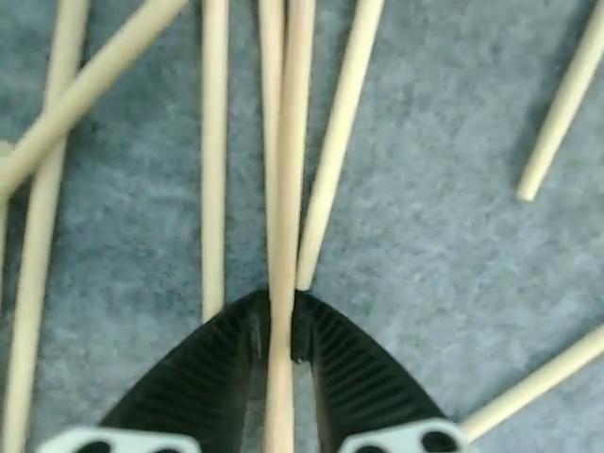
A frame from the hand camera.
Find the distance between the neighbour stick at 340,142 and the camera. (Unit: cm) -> 11.5 cm.
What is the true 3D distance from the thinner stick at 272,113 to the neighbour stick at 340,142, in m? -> 0.020 m.
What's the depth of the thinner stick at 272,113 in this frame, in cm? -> 11.3 cm.
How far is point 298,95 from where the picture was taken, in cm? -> 11.2 cm.
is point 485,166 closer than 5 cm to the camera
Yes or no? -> No.
